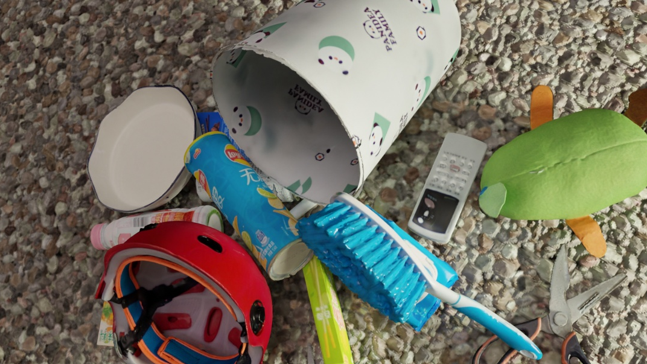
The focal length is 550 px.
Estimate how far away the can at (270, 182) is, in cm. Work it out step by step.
Edge pixels: (199, 198), (299, 198)
Physical size parallel to the image plane ~ 14.3 cm
Size in pixels = 299 - 199 = 100 px
Distance from the camera = focal length * physical size / size in pixels = 550 * 14.3 / 100 = 78.7 cm
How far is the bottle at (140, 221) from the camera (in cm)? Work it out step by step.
Edge pixels: (89, 237), (221, 216)
Physical size parallel to the image plane ~ 19.6 cm
Size in pixels = sqrt((221 - 89)**2 + (237 - 216)**2) = 134 px
Distance from the camera = focal length * physical size / size in pixels = 550 * 19.6 / 134 = 80.4 cm
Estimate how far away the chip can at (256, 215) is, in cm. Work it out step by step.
Edge pixels: (198, 137), (299, 270)
Physical size parallel to the image plane ~ 21.2 cm
Size in pixels = sqrt((299 - 198)**2 + (270 - 137)**2) = 167 px
Distance from the camera = focal length * physical size / size in pixels = 550 * 21.2 / 167 = 69.8 cm
